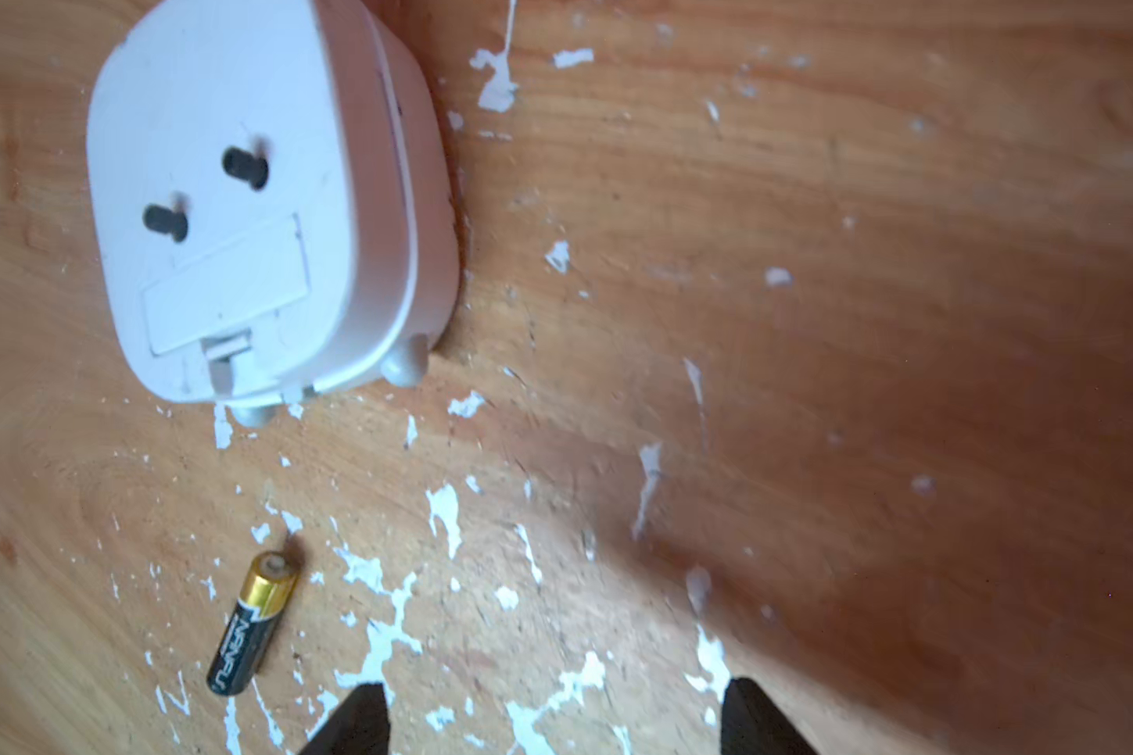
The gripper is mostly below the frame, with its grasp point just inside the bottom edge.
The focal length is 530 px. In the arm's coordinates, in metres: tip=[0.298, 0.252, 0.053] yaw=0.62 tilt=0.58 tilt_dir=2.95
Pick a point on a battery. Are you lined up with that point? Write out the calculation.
Battery: at (253, 627)
Where the gripper would land: (626, 623)
Error right in the image ≈ -0.121 m
Error up in the image ≈ -0.019 m
Image right, in the arm's axes = (cos(yaw), sin(yaw)) = (cos(0.62), sin(0.62)) = (0.814, 0.581)
Image up, in the arm's axes = (-sin(yaw), cos(yaw)) = (-0.581, 0.814)
Move = error right × image right + error up × image up = -0.121 × (0.814, 0.581) + (-0.019) × (-0.581, 0.814) = (-0.087, -0.086) m
Goal = tip + move = (0.298, 0.252) + (-0.087, -0.086) = (0.211, 0.166) m
Distance to move = √((-0.087)² + (-0.086)²) = 0.122 m
Lined up (within 0.02 m)? 0.122 ≥ 0.02, so no
